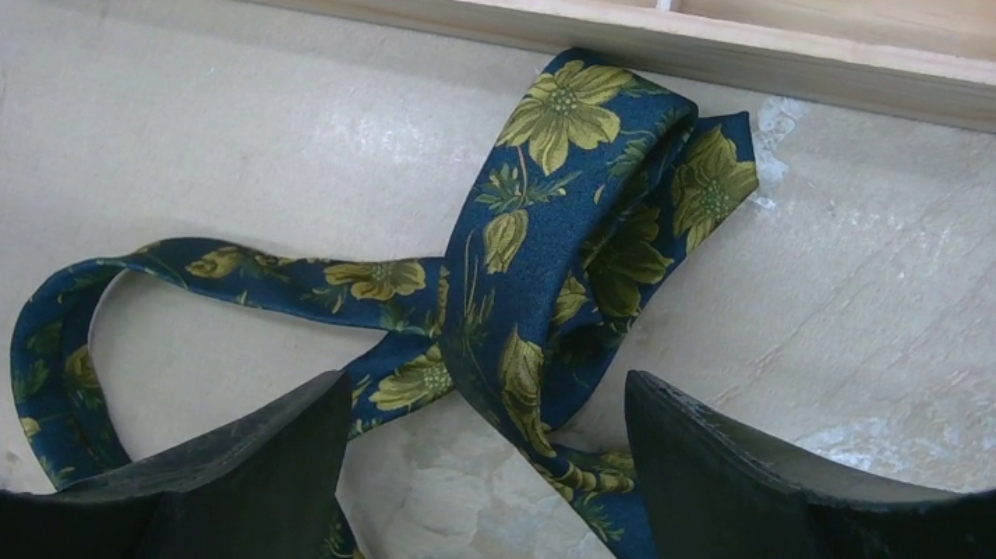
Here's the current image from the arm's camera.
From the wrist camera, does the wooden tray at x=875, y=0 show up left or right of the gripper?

right

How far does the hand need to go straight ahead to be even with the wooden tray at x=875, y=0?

4.2 in

